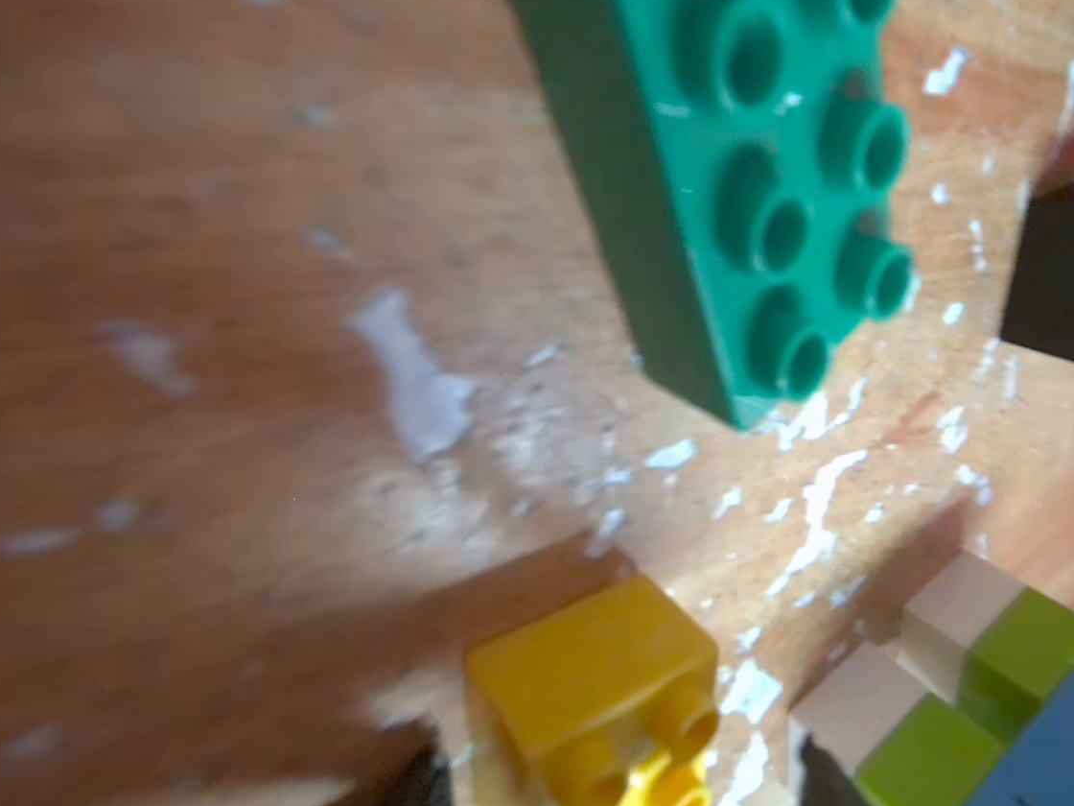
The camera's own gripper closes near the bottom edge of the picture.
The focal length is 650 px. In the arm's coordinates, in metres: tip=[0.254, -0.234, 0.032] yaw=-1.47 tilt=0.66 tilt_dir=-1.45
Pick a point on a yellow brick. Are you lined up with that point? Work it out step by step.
Yellow brick: pixel (600, 735)
Where the gripper would land if lowered straight down: (611, 780)
Error right in the image ≈ -0.004 m
Error up in the image ≈ 0.018 m
Image right, in the arm's axes = (cos(yaw), sin(yaw)) = (cos(-1.47), sin(-1.47)) = (0.101, -0.995)
Image up, in the arm's axes = (-sin(yaw), cos(yaw)) = (0.995, 0.101)
Move = error right · image right + error up · image up = -0.004 · (0.101, -0.995) + 0.018 · (0.995, 0.101) = (0.018, 0.006) m
New position = tip + move = (0.254, -0.234) + (0.018, 0.006) = (0.272, -0.228) m
Distance to move = √(0.018² + 0.006²) = 0.019 m
Lined up (within 0.02 m)? 0.019 < 0.02, so yes
